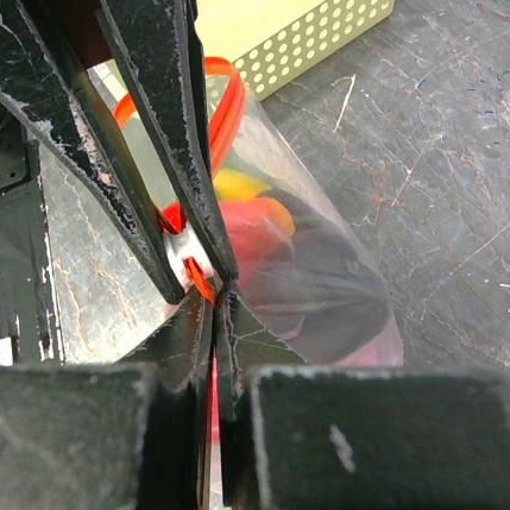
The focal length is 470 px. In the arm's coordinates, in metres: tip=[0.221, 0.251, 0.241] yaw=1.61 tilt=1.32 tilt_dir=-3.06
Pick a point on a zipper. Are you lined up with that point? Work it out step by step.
Zipper: at (195, 276)
Going straight down, the gripper lands at: (215, 278)
Offset right in the image ≈ 0.003 m
Offset up in the image ≈ -0.010 m
Image right, in the arm's axes = (cos(yaw), sin(yaw)) = (cos(1.61), sin(1.61)) = (-0.039, 0.999)
Image up, in the arm's axes = (-sin(yaw), cos(yaw)) = (-0.999, -0.039)
Move = offset right × image right + offset up × image up = 0.003 × (-0.039, 0.999) + (-0.010) × (-0.999, -0.039) = (0.010, 0.003) m
Goal = tip + move = (0.221, 0.251) + (0.010, 0.003) = (0.231, 0.254) m
Length of the move = √(0.010² + 0.003²) = 0.010 m
Lined up (within 0.02 m)? 0.010 < 0.02, so yes
